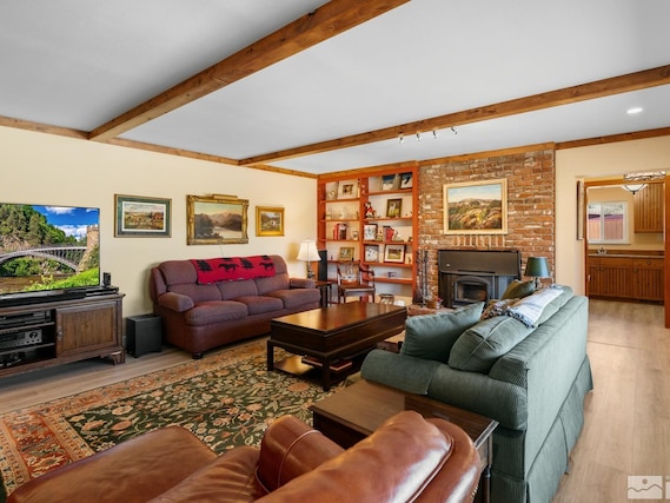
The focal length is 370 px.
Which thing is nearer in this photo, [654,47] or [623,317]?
[654,47]

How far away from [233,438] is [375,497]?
215cm

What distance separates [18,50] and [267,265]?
149 inches

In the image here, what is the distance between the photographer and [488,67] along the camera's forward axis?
2.65 metres

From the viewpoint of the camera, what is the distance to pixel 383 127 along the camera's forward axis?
424 cm

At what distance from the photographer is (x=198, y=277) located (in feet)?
16.5

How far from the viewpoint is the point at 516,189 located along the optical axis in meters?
5.04

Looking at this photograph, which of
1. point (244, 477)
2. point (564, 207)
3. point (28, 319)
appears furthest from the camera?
point (564, 207)

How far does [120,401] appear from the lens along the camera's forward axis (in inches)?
121

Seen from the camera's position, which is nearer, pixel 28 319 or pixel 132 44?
pixel 132 44

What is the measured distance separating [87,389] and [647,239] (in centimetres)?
942

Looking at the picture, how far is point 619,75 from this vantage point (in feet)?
9.09

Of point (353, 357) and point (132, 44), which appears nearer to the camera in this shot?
point (132, 44)

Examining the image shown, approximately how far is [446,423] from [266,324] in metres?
4.12

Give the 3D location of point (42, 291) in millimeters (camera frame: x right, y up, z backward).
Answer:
(-2952, -405, -3873)

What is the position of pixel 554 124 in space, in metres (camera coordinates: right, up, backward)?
(2.41, 1.40, -3.99)

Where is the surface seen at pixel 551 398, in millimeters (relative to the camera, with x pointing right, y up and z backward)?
(1131, -767, -1895)

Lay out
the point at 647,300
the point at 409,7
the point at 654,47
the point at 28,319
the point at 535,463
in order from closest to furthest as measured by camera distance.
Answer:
the point at 535,463 → the point at 409,7 → the point at 654,47 → the point at 28,319 → the point at 647,300

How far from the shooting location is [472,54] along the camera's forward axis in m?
2.45

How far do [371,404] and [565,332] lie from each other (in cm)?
134

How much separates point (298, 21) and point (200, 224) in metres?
3.97

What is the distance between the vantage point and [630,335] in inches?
190

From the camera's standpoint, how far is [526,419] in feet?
4.99
